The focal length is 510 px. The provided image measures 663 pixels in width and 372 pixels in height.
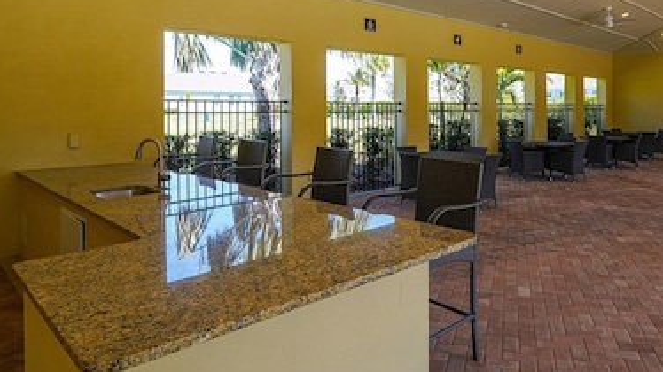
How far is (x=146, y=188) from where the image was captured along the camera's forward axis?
3403 mm

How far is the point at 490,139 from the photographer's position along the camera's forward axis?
10.1 metres

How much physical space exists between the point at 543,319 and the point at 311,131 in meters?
4.52

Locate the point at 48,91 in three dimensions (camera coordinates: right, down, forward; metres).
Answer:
(-2.52, -0.87, 4.83)

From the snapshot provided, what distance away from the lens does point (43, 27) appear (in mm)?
4745

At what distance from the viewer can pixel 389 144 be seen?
8.86 metres

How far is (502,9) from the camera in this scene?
8801mm

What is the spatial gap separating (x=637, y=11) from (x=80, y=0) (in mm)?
10268

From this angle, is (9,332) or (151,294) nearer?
(151,294)

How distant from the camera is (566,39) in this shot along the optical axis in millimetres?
11711

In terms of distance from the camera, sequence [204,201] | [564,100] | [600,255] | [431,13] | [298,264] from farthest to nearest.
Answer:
[564,100], [431,13], [600,255], [204,201], [298,264]

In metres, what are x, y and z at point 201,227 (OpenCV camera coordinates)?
(-0.52, 0.17, 2.13)

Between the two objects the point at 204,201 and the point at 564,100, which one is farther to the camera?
the point at 564,100

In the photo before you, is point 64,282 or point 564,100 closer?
point 64,282

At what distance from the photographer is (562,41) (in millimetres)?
11840

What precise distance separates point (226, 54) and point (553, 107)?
856 cm

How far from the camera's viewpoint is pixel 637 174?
396 inches

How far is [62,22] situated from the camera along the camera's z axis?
486 cm

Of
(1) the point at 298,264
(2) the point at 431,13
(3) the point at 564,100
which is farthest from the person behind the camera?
(3) the point at 564,100

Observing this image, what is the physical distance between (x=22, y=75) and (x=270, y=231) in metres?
3.76

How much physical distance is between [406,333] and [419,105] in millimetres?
7180

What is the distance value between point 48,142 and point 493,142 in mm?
8004

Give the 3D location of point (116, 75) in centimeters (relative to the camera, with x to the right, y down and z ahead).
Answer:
(-210, -110, 522)
